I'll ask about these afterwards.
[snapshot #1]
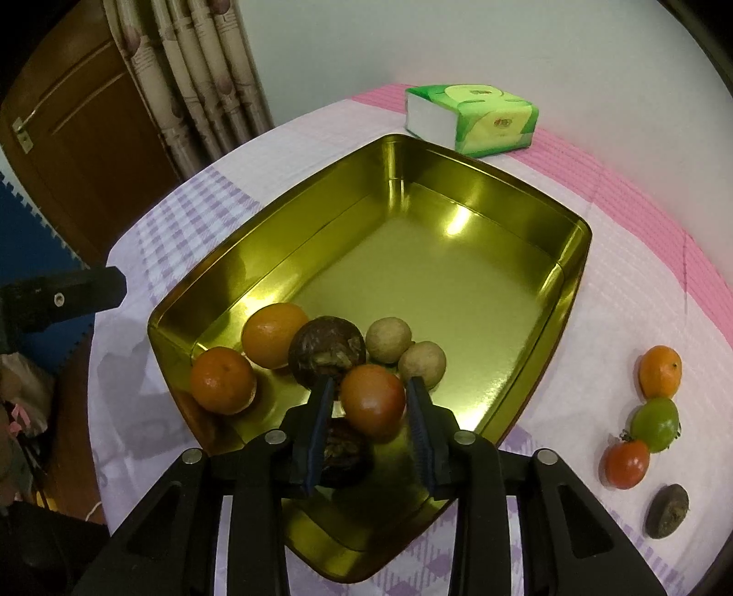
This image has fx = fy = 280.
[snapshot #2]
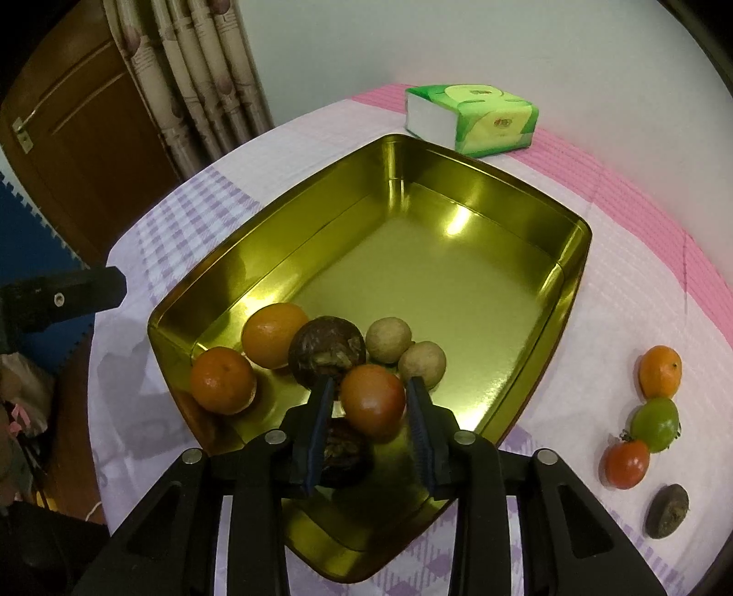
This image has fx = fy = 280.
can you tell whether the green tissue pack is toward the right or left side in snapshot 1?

right

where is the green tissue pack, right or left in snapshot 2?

right

